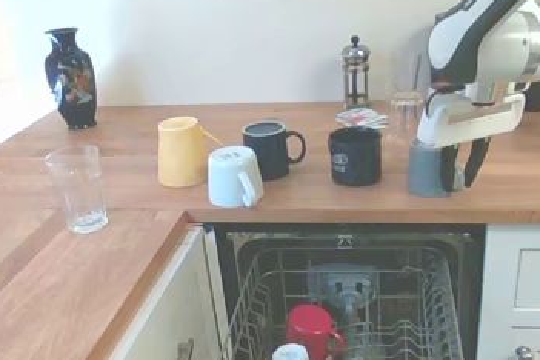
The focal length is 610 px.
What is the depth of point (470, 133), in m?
0.974
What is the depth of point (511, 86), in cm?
94.3
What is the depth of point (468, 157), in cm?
103.8
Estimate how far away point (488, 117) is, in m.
0.981
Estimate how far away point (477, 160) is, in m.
1.027
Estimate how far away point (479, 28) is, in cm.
74.4
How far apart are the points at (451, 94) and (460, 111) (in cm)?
3.0
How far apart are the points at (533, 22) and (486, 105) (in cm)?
17.0
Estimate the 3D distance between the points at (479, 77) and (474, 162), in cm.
25.0
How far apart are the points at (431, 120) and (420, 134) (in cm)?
3.2
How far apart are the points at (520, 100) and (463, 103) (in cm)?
12.4
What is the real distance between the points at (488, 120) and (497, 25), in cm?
27.3
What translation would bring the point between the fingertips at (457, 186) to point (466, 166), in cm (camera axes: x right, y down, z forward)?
1.5, -3.4, -0.3
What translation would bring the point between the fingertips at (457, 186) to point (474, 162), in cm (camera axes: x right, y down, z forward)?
2.3, -4.2, -2.1
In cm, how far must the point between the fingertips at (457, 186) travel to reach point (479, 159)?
6.0
